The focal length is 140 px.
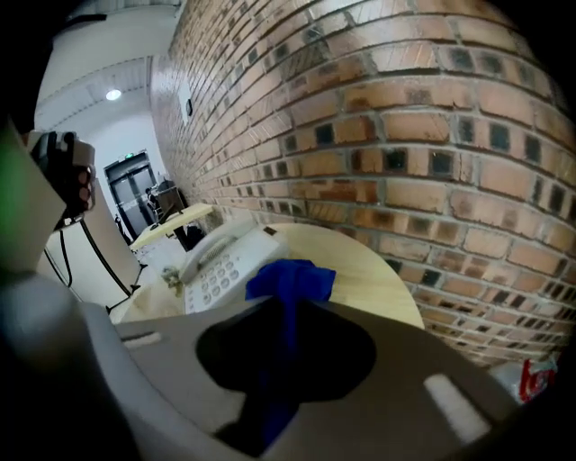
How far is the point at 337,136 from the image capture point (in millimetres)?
236

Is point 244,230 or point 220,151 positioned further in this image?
point 220,151

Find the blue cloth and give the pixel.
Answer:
(291,277)

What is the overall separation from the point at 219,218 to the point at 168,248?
216.0 cm

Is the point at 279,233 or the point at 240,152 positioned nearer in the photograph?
the point at 279,233

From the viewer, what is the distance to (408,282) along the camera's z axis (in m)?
0.27

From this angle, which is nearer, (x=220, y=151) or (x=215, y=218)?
(x=220, y=151)

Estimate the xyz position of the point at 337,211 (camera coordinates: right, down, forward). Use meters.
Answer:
(0.119, -0.047, 0.327)

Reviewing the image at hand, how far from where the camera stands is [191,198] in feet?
5.59

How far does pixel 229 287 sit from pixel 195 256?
120 mm

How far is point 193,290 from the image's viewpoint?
201 millimetres

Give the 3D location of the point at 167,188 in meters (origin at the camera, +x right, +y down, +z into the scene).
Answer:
(-3.098, -1.052, 2.700)

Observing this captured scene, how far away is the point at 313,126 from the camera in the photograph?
0.834 ft

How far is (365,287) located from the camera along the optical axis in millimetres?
183

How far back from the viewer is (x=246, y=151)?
443mm

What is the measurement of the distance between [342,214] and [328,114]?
22.7 centimetres

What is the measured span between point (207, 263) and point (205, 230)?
2059 mm

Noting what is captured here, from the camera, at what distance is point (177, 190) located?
2110 millimetres
